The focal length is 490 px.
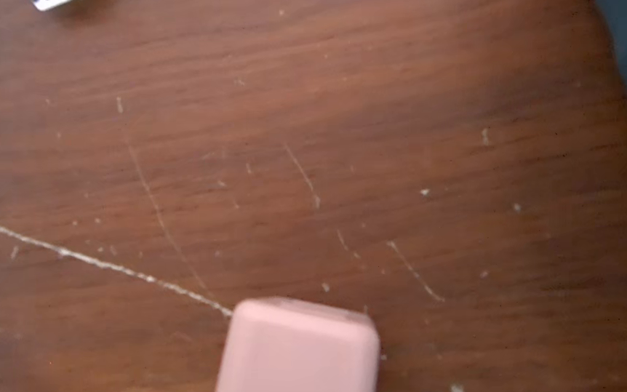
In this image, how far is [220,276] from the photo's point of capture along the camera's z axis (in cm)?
13.3

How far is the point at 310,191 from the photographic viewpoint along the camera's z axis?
0.14m

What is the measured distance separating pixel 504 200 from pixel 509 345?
3.3 cm

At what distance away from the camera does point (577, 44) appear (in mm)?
136

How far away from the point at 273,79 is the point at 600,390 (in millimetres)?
110

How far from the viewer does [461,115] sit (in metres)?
0.14

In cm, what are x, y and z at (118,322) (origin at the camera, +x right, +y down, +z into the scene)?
(-5.3, 3.2, 13.3)

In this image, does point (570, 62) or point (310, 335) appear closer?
point (310, 335)

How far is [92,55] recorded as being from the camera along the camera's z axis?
149mm

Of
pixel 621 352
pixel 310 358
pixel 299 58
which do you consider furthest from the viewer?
pixel 299 58

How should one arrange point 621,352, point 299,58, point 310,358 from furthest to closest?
point 299,58
point 621,352
point 310,358

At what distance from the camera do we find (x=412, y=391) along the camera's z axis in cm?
12.4

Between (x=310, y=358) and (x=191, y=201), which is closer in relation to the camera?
(x=310, y=358)

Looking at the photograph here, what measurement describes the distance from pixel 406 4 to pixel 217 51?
0.06m

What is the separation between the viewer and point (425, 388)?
0.12 m

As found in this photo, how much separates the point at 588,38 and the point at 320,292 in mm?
98

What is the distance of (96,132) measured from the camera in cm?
14.4

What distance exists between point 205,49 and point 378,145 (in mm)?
60

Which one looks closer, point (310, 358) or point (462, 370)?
point (310, 358)

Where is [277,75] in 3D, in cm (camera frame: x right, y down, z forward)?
(-1.1, -3.4, 14.2)

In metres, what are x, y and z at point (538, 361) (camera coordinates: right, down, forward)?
(0.053, 0.036, 0.123)

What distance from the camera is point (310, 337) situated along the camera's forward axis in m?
0.09

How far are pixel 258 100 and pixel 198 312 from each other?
0.189 ft
